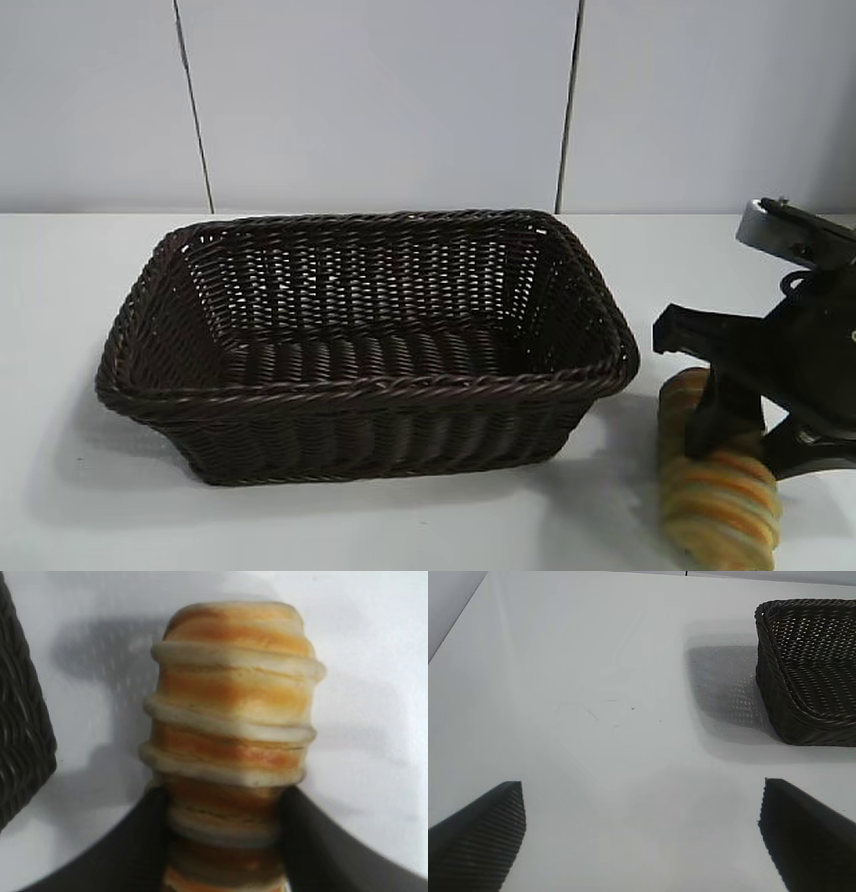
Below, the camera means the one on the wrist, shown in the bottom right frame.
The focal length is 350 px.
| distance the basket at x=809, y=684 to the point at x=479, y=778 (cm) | 47.8 |
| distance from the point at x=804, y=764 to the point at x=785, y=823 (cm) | 37.3 |
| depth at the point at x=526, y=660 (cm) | 54.2 |
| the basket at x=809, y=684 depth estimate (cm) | 52.9 |
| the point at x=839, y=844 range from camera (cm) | 8.3 |
